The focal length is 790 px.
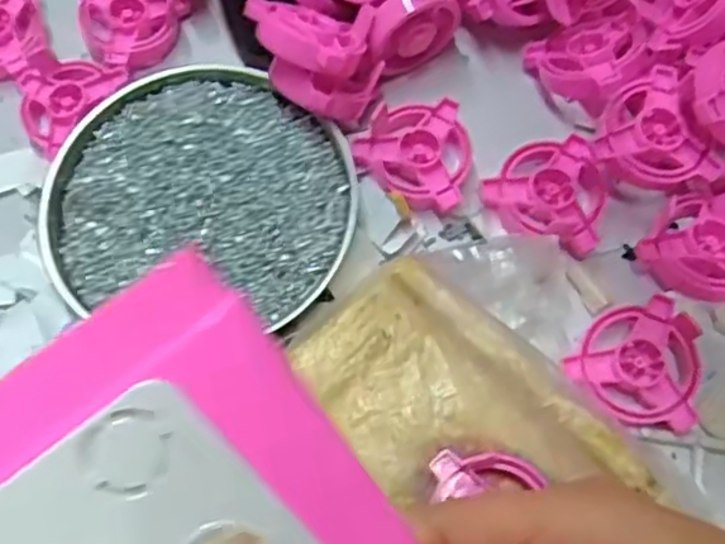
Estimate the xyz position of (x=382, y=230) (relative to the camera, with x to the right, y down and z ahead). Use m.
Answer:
(0.009, -0.019, 0.356)

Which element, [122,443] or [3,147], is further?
[3,147]

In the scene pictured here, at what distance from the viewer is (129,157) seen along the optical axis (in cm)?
36.5

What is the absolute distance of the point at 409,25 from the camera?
363 millimetres

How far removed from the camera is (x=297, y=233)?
344 millimetres

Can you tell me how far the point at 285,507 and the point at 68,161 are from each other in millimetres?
241

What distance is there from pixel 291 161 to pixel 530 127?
0.391ft

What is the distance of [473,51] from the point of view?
1.303 ft

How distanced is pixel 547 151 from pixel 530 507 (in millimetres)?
200

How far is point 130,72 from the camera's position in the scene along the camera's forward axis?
38.8cm

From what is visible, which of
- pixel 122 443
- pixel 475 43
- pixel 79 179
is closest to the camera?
pixel 122 443

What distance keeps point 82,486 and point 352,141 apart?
0.234 metres

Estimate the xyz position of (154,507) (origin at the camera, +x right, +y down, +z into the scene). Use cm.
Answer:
(-4.4, 5.0, 16.7)

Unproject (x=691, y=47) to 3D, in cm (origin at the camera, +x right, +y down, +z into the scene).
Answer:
(14.7, -10.0, 35.7)

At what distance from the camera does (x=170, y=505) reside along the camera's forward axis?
6.63 inches

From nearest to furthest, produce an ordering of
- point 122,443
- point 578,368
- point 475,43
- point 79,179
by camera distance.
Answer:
point 122,443
point 578,368
point 79,179
point 475,43

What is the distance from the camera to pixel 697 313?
0.344 m

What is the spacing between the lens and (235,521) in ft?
0.569

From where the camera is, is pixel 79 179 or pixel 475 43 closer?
pixel 79 179

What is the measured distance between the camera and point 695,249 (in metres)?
0.342

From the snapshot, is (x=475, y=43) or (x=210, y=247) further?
(x=475, y=43)

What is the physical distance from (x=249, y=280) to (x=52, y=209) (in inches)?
3.78

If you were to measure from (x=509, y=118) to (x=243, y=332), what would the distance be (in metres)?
0.246
